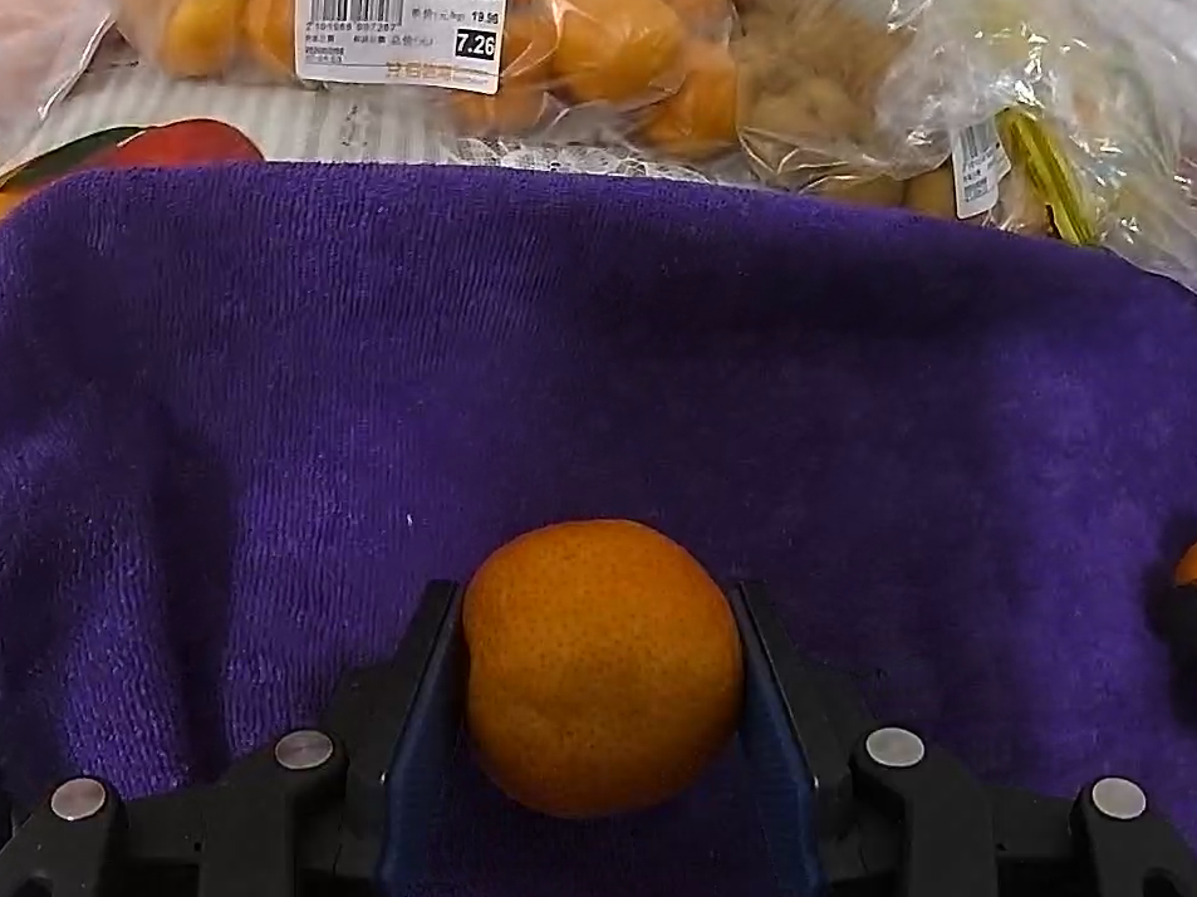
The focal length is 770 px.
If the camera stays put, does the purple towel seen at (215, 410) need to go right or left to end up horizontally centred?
right

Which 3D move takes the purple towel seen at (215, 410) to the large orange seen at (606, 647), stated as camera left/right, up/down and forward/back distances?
right 7.0 centimetres, down 2.9 centimetres and back 3.5 centimetres

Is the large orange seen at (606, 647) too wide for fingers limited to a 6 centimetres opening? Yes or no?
no

